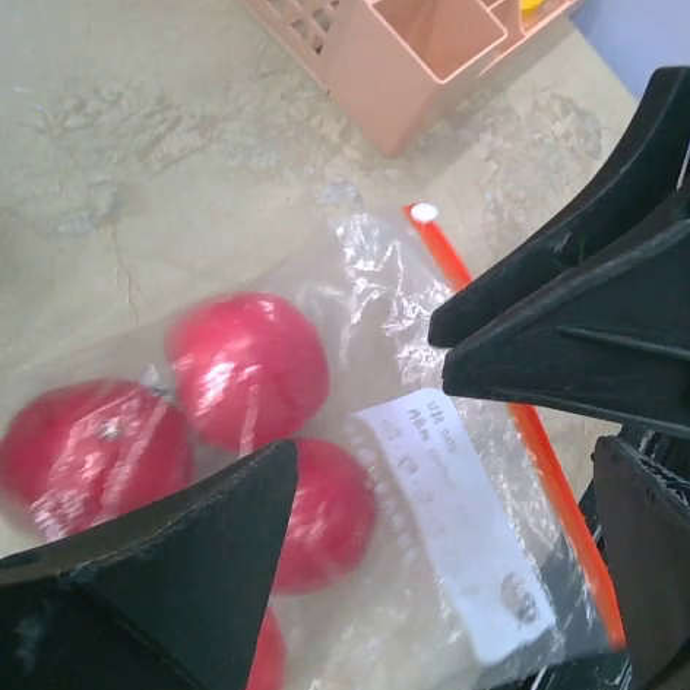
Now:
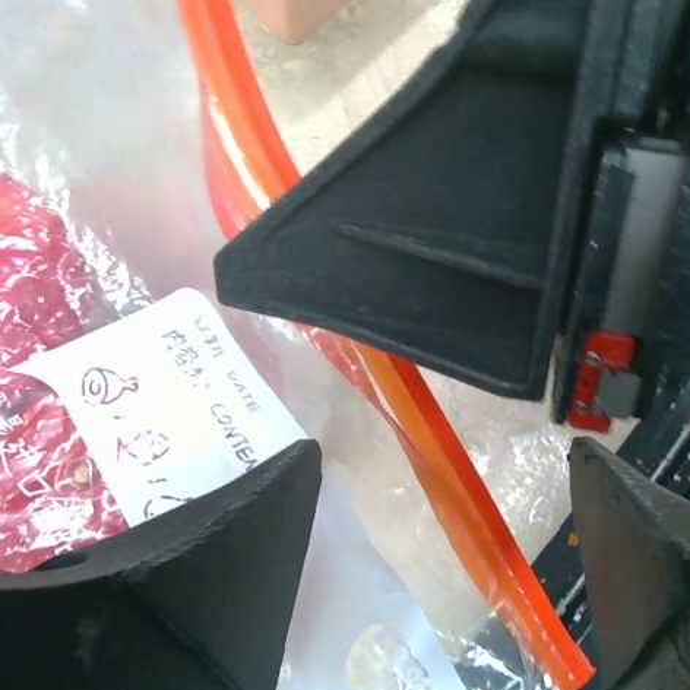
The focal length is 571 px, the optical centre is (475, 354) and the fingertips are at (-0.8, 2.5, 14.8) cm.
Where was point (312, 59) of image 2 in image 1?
[402, 169]
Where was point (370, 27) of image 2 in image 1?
[438, 151]
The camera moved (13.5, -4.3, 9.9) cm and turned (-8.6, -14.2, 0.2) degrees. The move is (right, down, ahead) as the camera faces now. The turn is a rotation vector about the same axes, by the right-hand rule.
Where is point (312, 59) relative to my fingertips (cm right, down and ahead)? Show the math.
Same point in image 1: (402, 169)
Lens distortion: small
Corrected for the turn = (402, 169) rotated by (8.6, 14.2, -0.2) degrees = (544, 69)
Disparity in x = 544 − 312 = 232 px
Pixels from centre = 544 − 475 = 69 px
Depth = (focal length × move right − pixels from centre × move ahead) / disparity = (571 × 13.5 − 69 × 9.9) / 232 = (7708.5 − 683.1) / 232 = 7025.4 / 232 = 30.3 cm
Right of the camera ≈ -8.8 cm
Down from the camera ≈ -15.9 cm
Offset = (right, down, depth) − fingertips = (-8.8, -15.9, 30.3) − (-0.8, 2.5, 14.8) = (-8.0, -18.4, 15.5) cm
Would the fingertips close on that exact spot? no
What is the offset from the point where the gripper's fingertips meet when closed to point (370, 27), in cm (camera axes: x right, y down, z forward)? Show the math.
Same point in image 1: (438, 151)
Lens distortion: small
Corrected for the turn = (438, 151) rotated by (8.6, 14.2, -0.2) degrees = (582, 44)
Disparity in x = 582 − 370 = 212 px
Pixels from centre = 582 − 475 = 107 px
Depth = (focal length × move right − pixels from centre × move ahead) / disparity = (571 × 13.5 − 107 × 9.9) / 212 = (7708.5 − 1059.3) / 212 = 6649.2 / 212 = 31.4 cm
Right of the camera ≈ -5.8 cm
Down from the camera ≈ -18.2 cm
Offset = (right, down, depth) − fingertips = (-5.8, -18.2, 31.4) − (-0.8, 2.5, 14.8) = (-5.0, -20.7, 16.6) cm
Would the fingertips close on that exact spot? no
